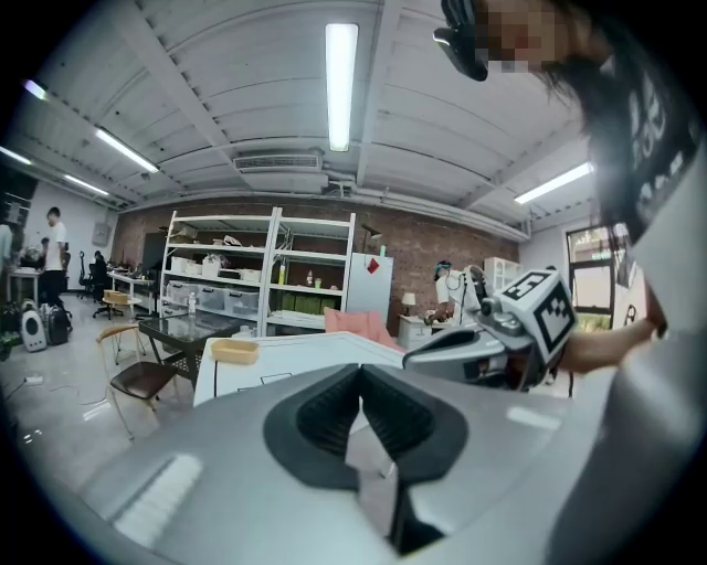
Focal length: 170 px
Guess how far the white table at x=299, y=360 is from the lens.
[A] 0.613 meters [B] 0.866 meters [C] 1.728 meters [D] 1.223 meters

A

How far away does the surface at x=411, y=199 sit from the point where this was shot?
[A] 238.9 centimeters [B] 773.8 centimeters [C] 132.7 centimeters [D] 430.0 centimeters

A

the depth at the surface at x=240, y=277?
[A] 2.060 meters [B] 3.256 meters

A

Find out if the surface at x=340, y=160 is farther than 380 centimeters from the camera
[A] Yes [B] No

B

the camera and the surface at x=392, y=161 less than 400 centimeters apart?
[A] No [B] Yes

B

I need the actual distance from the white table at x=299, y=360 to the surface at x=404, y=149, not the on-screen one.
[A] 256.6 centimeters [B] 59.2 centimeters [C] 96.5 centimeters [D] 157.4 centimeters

A

